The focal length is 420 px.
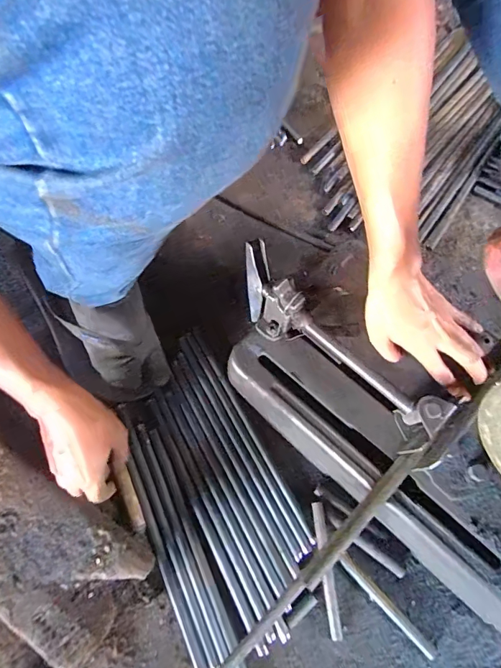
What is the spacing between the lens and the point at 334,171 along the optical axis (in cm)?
70.7

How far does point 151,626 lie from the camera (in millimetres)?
466

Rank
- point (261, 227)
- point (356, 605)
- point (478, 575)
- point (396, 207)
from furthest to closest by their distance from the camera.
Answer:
point (261, 227) > point (356, 605) > point (478, 575) > point (396, 207)

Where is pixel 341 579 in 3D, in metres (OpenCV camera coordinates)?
(0.104, 0.282, 0.488)

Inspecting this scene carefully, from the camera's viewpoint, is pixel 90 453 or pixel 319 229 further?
pixel 319 229

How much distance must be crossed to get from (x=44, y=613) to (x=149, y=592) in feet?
0.351

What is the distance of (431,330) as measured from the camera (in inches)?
17.63

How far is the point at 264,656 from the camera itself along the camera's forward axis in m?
0.456

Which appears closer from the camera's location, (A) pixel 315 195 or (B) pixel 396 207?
(B) pixel 396 207

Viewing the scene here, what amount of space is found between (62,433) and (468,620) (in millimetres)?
488

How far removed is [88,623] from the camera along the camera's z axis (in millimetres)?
425

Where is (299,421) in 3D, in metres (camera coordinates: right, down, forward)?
(0.057, 0.102, 0.492)

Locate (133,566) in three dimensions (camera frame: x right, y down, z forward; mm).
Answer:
(-122, 242, 442)

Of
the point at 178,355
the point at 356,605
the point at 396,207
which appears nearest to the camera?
the point at 396,207

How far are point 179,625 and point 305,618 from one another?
139 mm

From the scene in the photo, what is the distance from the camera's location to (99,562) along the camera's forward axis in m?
0.438

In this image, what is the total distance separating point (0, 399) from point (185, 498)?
0.291 metres

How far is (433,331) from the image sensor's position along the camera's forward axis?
44.9 cm

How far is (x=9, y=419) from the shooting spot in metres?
0.572

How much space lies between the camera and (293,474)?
1.718ft

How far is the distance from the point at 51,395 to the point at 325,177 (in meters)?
0.546

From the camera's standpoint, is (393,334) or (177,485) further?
(177,485)

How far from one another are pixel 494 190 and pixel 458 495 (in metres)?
0.523
